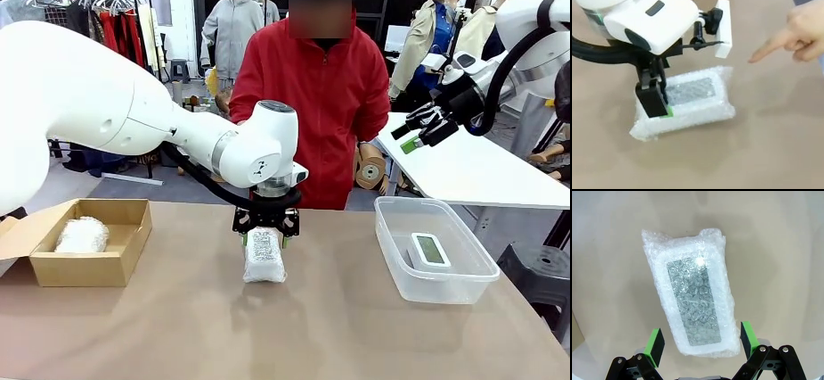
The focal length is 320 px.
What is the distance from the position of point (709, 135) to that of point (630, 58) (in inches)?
8.53

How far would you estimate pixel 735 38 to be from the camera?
663 millimetres

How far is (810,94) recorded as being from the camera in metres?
0.574

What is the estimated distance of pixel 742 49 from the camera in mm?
645

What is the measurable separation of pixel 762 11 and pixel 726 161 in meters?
0.367

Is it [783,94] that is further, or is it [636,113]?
[783,94]

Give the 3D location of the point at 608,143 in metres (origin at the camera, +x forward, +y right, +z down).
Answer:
(0.542, -0.155, 0.083)

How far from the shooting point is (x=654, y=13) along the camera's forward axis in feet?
1.022

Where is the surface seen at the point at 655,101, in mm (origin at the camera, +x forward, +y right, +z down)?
(403, -53, 8)

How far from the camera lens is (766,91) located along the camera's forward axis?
583 mm

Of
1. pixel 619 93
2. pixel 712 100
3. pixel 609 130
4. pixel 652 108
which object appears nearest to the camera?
pixel 652 108

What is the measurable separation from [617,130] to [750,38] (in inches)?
12.75

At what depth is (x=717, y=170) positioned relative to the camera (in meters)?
0.501

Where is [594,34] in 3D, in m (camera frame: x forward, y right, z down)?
(0.703, -0.231, -0.140)

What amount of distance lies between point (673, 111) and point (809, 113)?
0.239m

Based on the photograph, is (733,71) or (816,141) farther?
(733,71)

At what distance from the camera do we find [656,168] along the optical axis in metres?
0.510

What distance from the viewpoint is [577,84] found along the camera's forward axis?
0.624m

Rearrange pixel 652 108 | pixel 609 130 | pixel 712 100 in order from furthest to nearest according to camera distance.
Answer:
pixel 609 130 → pixel 712 100 → pixel 652 108

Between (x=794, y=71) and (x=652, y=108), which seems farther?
(x=794, y=71)

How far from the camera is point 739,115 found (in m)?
0.558

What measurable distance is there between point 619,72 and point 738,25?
0.268 meters

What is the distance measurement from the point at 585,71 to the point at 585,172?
22.6 centimetres
